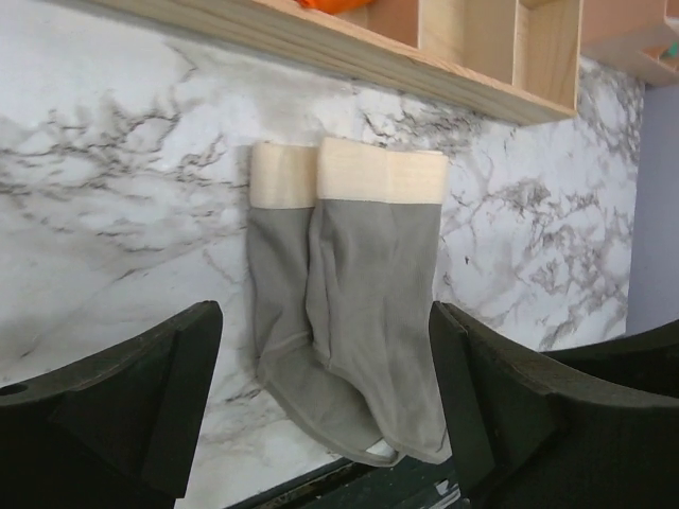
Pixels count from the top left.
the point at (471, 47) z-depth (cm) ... 33.7
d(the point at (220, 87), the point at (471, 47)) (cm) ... 22.2
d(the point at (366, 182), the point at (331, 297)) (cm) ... 7.6
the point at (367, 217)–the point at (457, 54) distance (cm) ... 17.8
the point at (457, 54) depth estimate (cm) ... 33.9
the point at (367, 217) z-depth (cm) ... 26.6
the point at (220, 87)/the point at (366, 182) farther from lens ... point at (366, 182)
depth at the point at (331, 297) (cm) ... 26.5
